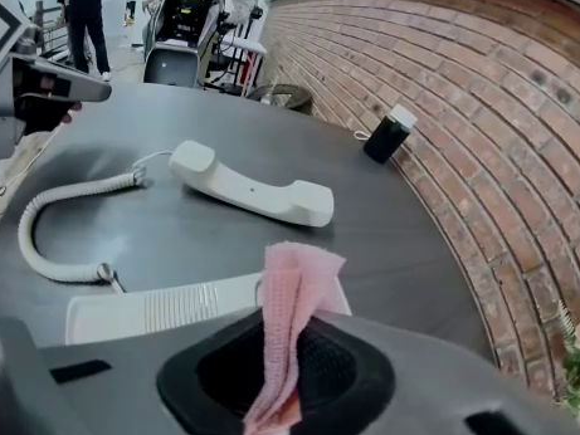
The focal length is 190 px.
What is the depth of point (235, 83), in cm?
234.6
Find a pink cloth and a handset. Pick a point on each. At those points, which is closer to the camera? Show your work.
Pink cloth: pixel (287, 304), depth ≈ 8.4 cm
Handset: pixel (249, 186), depth ≈ 23.3 cm
Comparison: 8.4 < 23.3
Answer: pink cloth
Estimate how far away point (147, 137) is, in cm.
24.9
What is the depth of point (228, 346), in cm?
6.3
